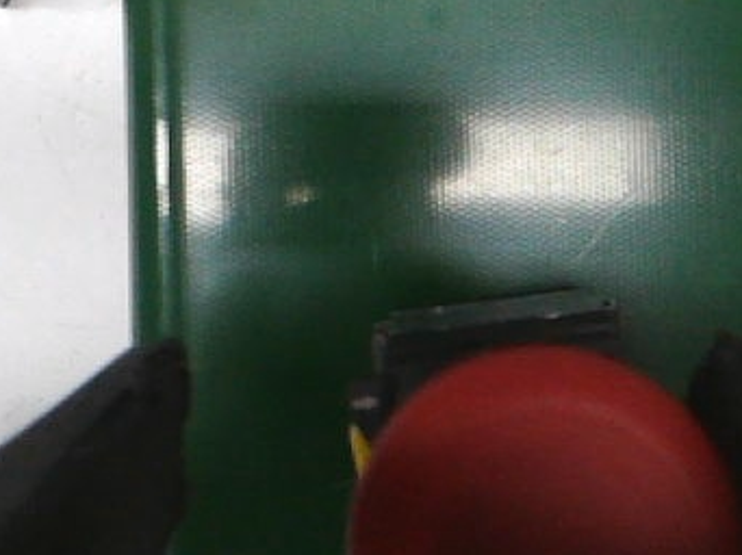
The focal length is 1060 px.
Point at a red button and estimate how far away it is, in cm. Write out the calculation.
Pixel: (547, 532)
Edges: (348, 541), (738, 541)
Apparent size = 738 - 348 = 390 px
True size ≈ 3.8 cm
Distance from the camera = focal length · true size / apparent size = 1060 · 3.8 / 390 = 10.3 cm
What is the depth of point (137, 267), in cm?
17.7
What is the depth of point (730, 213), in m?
0.18
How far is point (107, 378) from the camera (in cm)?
10.7
